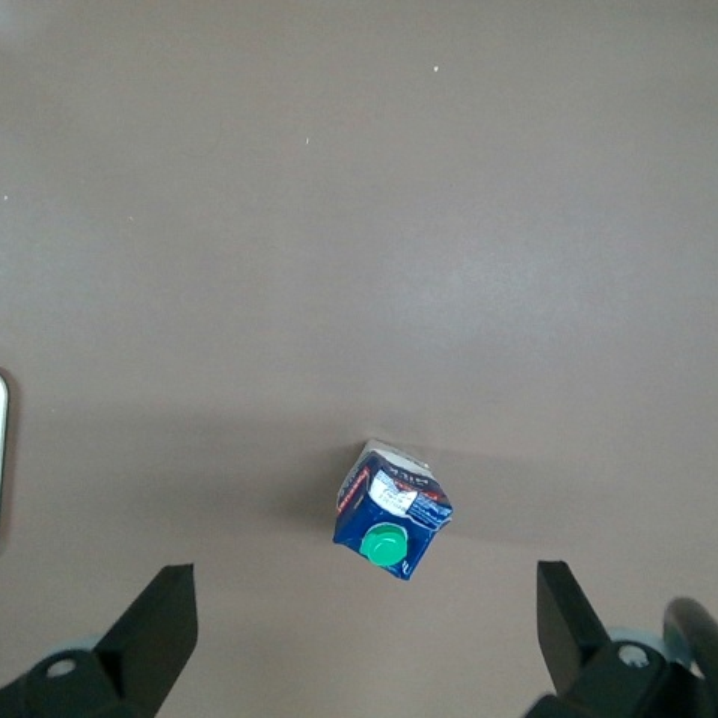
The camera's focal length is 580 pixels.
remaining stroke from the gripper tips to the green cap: 24.7 centimetres.
